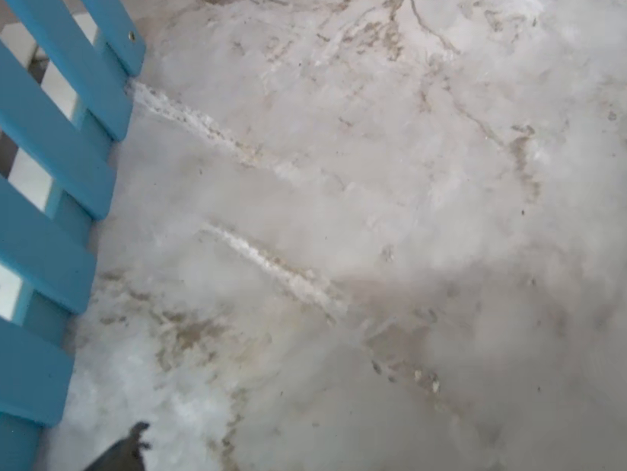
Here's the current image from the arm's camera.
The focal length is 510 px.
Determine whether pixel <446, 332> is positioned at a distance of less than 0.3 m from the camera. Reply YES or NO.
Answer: YES
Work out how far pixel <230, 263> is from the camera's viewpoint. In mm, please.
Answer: Somewhere near 206 mm.
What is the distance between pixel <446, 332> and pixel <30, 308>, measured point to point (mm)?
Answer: About 140 mm.
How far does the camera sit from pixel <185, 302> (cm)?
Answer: Around 20.3 cm.
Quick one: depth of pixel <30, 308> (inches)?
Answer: Close to 7.6 in.
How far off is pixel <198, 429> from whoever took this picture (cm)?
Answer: Its depth is about 18.1 cm.
